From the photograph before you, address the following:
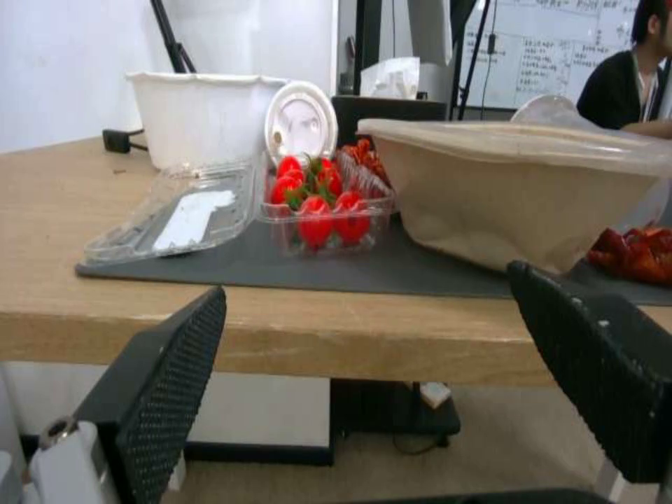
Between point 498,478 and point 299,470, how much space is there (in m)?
0.605

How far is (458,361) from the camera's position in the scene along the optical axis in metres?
0.177

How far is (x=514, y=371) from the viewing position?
0.584 feet

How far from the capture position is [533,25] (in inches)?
90.45

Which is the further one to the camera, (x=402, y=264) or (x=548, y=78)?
(x=548, y=78)

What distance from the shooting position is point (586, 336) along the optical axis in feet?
0.271

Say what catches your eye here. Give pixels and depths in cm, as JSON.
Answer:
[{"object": "cherry tomatoes", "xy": [319, 202], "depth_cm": 24.4}, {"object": "beige bowl", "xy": [518, 190], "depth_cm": 18.5}]

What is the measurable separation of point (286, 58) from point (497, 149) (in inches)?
25.61

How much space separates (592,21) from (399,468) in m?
2.619

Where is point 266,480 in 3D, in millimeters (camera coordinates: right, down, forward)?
(-209, 488, 995)

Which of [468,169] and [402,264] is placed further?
[402,264]

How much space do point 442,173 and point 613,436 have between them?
15.0 centimetres

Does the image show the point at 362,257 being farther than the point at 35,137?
No

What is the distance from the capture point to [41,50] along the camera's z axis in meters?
0.733

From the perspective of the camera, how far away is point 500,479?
3.401ft

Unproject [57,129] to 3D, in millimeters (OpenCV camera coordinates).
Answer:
(-653, -227, 780)

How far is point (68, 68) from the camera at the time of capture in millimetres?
746

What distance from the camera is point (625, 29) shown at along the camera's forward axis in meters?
2.323
